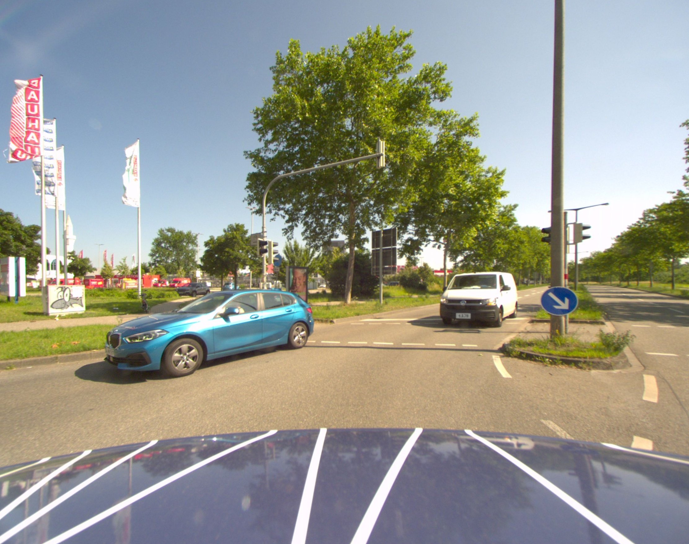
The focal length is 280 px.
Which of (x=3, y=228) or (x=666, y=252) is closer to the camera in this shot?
(x=3, y=228)

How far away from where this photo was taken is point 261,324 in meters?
5.67

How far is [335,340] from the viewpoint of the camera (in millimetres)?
8367

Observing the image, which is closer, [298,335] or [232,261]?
[298,335]

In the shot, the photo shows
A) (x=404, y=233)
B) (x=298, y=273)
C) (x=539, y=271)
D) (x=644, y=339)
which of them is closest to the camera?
(x=644, y=339)

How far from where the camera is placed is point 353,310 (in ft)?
47.4

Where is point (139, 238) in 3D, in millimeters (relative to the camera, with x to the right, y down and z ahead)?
(-15099, -2477, 19834)

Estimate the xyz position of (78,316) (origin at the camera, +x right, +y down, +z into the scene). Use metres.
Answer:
(-11.32, 1.89, 11.08)

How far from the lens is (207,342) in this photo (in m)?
4.70

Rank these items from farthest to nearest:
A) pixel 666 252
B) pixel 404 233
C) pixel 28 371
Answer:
pixel 666 252, pixel 404 233, pixel 28 371

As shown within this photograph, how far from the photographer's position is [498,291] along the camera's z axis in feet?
34.7

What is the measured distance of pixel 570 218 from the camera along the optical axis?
8.54 m

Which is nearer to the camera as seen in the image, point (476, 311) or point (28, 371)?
point (28, 371)

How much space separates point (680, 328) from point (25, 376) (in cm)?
1835

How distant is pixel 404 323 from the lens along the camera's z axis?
39.1ft

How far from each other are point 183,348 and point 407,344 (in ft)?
17.9

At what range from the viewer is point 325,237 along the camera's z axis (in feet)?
61.9

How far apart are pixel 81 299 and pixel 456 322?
51.2ft

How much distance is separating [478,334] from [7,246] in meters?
37.2

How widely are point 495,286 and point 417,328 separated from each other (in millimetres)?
3718

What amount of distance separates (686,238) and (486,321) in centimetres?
3199

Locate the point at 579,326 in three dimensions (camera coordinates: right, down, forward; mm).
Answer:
(8112, 1937, 10337)

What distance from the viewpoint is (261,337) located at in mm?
5657
